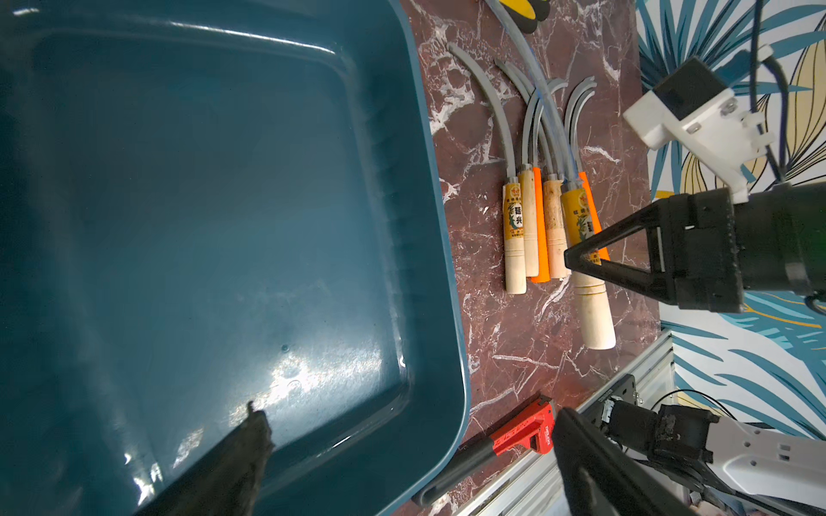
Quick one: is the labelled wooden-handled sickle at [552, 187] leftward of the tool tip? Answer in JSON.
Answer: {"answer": false}
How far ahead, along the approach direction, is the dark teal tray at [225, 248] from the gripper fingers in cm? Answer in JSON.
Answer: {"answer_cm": 12.4}
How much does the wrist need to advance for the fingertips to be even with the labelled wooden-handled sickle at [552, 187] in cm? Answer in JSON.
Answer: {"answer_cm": 33.4}
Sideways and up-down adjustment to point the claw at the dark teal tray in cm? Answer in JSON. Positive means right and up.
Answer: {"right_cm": -13.3, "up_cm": 0.0}
